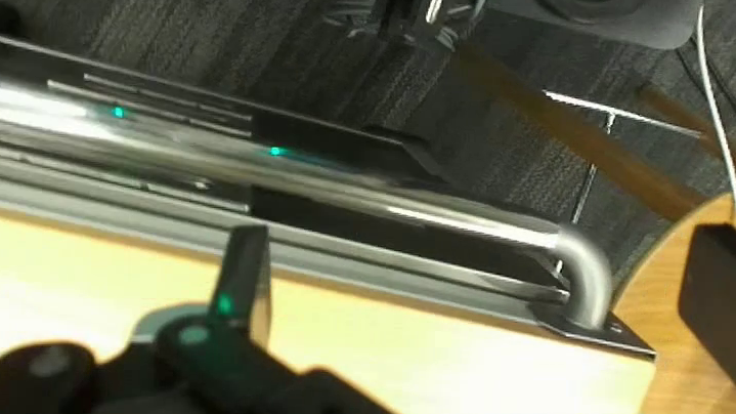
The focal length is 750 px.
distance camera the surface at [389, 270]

43.8 centimetres

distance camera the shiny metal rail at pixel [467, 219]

44.8 centimetres

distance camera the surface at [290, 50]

111.6 centimetres

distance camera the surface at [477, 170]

119.8 centimetres

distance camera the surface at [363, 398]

9.1 centimetres

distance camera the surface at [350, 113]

115.1 centimetres

